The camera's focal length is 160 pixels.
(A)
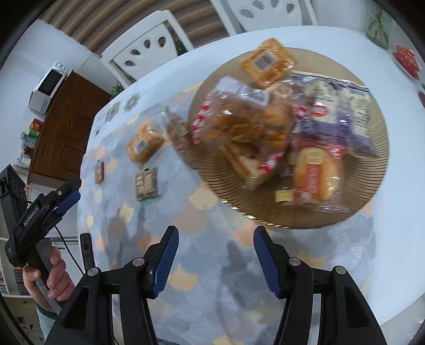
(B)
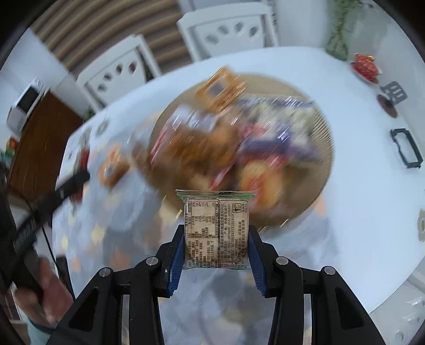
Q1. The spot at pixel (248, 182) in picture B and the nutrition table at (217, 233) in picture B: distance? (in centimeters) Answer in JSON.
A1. {"result_cm": 10.2}

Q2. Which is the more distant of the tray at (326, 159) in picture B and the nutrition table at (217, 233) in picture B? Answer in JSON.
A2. {"result": "tray"}

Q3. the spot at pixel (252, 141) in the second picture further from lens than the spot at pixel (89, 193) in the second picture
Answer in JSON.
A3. {"result": false}

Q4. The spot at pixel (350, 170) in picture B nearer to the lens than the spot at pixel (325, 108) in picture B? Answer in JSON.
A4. {"result": true}

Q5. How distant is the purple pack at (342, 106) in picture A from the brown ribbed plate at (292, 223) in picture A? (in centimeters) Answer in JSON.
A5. {"result_cm": 13.5}

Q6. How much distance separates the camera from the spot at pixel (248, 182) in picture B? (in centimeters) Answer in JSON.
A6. {"result_cm": 19.3}

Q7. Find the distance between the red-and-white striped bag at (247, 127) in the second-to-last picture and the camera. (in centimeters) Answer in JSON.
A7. {"result_cm": 15.1}

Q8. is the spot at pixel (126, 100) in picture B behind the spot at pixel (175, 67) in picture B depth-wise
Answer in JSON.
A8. {"result": false}

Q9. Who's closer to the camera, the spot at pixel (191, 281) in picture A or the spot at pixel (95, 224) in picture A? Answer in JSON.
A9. {"result": "spot at pixel (191, 281) in picture A"}

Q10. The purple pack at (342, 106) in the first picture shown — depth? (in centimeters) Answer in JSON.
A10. {"result_cm": 11.3}

